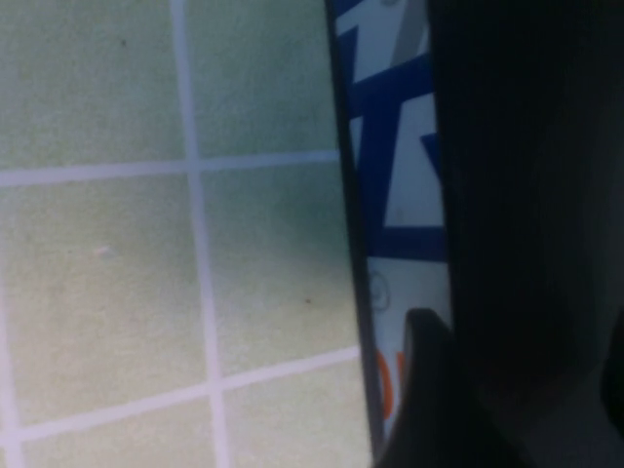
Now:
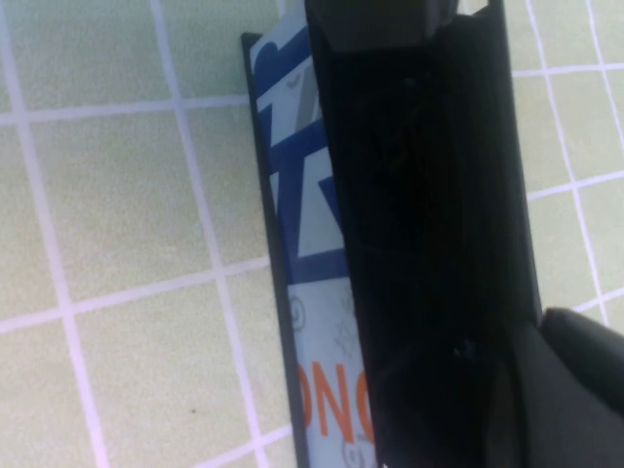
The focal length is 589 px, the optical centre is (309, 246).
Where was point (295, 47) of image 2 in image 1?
out of view
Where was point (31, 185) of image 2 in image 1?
[167, 15]
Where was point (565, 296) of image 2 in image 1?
out of view
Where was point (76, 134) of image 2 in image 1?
out of view
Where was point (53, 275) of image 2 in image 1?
[181, 123]
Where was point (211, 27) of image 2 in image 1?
out of view
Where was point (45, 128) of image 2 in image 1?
out of view
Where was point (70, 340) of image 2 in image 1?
[193, 200]
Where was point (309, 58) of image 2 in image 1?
out of view
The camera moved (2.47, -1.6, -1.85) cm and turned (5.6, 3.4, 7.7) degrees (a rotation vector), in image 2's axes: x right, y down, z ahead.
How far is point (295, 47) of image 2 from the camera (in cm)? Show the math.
Same point in image 1: out of view, so can't triangulate
Depth by eye ≈ 15.1 cm
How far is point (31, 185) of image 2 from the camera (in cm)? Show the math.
Same point in image 1: (167, 15)
Lens distortion: small
Without the rotation = (167, 15) rotated by (-5.6, -3.4, -7.7) degrees = (109, 98)
Parallax in y = 98 − 185 = -87 px
Pixels from centre = 98 − 246 = -148 px
Depth = (focal length × move down − pixels from centre × move ahead) / parallax = (589 × (-1.6) − (-148) × (-1.85)) / (-87) = (-942.4 − 273.8) / (-87) = -1216.2 / (-87) = 14.0 cm
